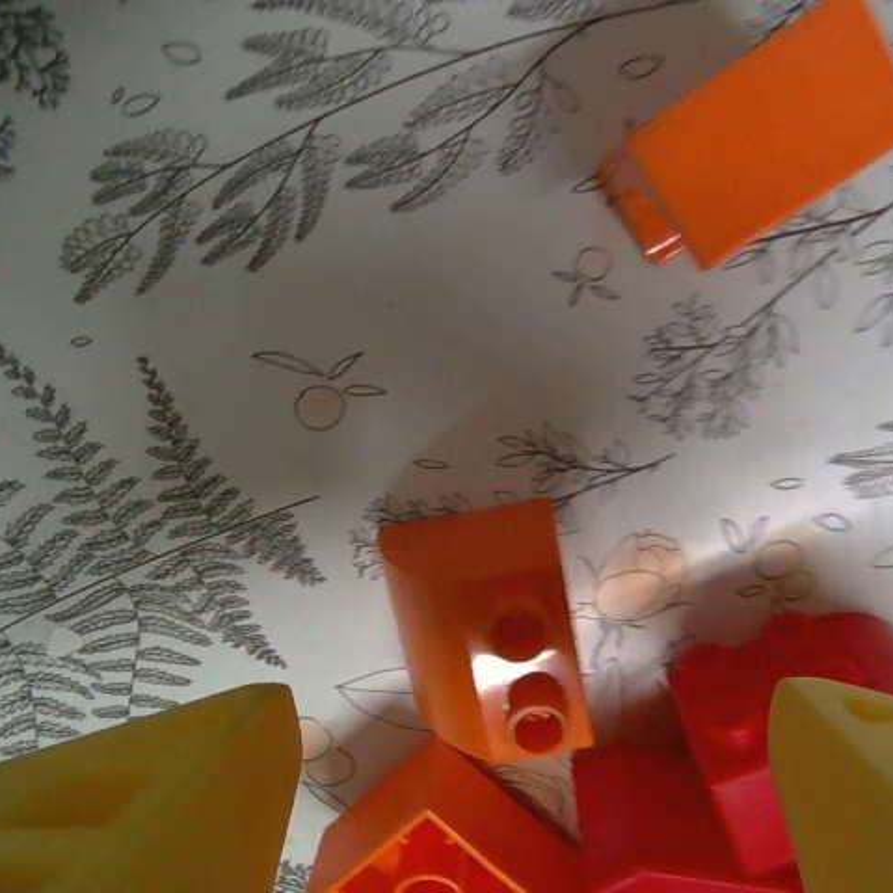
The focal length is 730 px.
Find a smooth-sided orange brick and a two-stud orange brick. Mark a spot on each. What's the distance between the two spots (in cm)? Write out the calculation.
Smooth-sided orange brick: pixel (769, 129), depth ~ 8.6 cm
Two-stud orange brick: pixel (490, 633), depth ~ 10.1 cm
Gap across the image ~ 7.3 cm
Depth gap = 10.1 - 8.6 = 1.5 cm
Straight-line distance = sqrt(gap across the image**2 + depth gap**2) = sqrt(7.3**2 + 1.5**2) = 7.5 cm
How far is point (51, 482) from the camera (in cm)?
12.7
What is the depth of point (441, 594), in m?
0.104
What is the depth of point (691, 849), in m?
0.120
